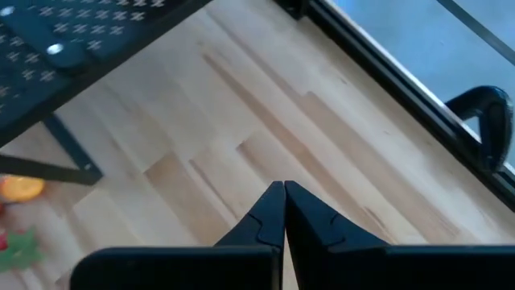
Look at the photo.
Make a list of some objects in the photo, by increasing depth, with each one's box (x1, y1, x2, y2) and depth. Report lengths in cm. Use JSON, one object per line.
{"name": "green star-shaped toy", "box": [0, 228, 43, 273], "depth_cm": 22.9}
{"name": "yellow round toy", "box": [0, 176, 44, 202], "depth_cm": 24.1}
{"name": "black perforated metal stand", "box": [0, 114, 102, 185], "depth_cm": 24.5}

